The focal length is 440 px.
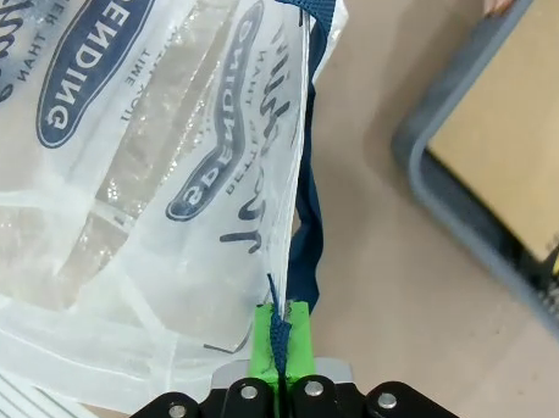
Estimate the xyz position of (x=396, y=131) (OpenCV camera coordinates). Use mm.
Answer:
(92, -61, 339)

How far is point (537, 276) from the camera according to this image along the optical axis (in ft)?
1.085

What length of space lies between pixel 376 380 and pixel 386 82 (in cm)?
24.5

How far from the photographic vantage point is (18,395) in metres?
0.549

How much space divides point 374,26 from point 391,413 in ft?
1.045

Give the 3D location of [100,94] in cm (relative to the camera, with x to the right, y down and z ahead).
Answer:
(-12.8, -8.5, 29.8)

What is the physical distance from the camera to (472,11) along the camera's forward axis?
33.2 cm

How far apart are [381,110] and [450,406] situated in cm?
26.1

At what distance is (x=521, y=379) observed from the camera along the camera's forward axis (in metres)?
0.345

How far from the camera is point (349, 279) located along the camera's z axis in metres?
0.349

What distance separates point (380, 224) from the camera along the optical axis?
1.133ft

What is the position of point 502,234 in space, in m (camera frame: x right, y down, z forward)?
(0.184, 0.020, 0.336)

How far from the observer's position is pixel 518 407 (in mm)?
347

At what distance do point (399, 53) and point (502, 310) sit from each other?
0.230 m

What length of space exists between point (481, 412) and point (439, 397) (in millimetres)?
49

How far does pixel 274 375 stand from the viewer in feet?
0.381

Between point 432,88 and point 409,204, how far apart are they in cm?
9.2

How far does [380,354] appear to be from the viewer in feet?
1.149
